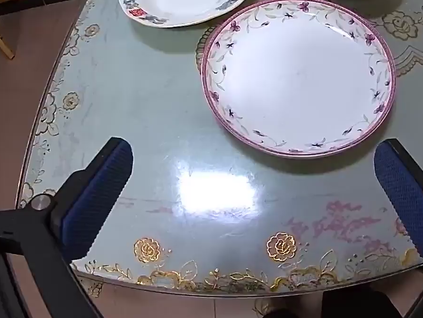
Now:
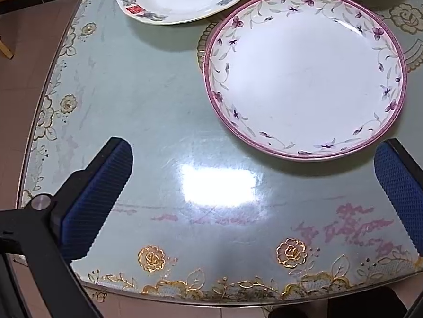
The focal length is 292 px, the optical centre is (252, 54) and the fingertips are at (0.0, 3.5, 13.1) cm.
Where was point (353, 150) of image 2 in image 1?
[341, 149]
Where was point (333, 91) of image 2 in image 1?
[325, 93]
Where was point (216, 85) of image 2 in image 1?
[213, 85]
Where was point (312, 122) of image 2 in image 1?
[303, 121]
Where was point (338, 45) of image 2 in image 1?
[330, 50]
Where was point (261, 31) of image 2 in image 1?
[257, 35]
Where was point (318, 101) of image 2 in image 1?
[310, 102]
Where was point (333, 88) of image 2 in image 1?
[325, 90]
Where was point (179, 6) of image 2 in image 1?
[179, 11]
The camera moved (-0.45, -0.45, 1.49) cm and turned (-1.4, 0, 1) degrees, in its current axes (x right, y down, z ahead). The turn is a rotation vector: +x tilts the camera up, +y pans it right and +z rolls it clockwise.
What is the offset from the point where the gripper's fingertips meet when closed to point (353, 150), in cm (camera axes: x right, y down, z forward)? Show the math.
Match in image 1: (341, 149)
Lens distortion: too large to triangulate
Depth by eye ≈ 21.8 cm
Right of the camera ≈ 8.2 cm
Down from the camera ≈ 7.8 cm
Offset = (right, down, depth) − fingertips = (8.2, 7.8, 21.8) − (0.0, 3.5, 13.1) = (8.2, 4.3, 8.7) cm
Between the fingers? no
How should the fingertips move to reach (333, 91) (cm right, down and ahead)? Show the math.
Match in image 1: (325, 93)
Lens distortion: small
Corrected for the turn = (325, 93) rotated by (1.4, 0, -1) degrees = (325, 84)
Parallax in x = 325 − 333 = -8 px, too small to triangulate
Depth by eye ≈ 27.7 cm
Right of the camera ≈ 7.9 cm
Down from the camera ≈ 3.6 cm
Offset = (right, down, depth) − fingertips = (7.9, 3.6, 27.7) − (0.0, 3.5, 13.1) = (7.9, 0.1, 14.6) cm
Between the fingers? no
